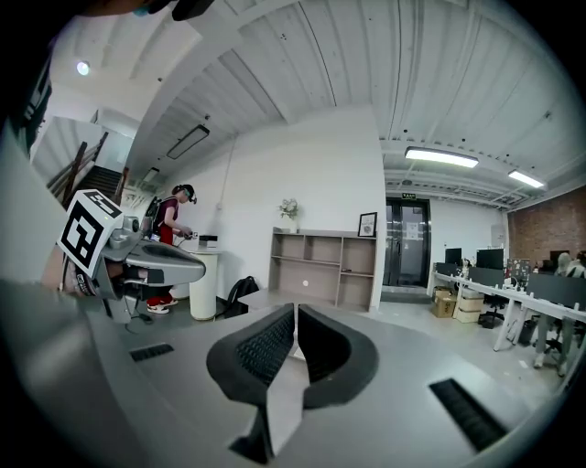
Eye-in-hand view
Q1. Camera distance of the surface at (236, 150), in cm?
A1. 179 cm from the camera.

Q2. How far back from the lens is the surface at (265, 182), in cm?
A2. Somewhere near 149 cm.

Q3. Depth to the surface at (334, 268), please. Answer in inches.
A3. Depth: 40 in.

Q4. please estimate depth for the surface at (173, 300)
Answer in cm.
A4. Roughly 132 cm.

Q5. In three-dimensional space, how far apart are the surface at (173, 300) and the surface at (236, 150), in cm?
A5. roughly 225 cm

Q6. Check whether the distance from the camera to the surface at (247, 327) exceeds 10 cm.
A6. No

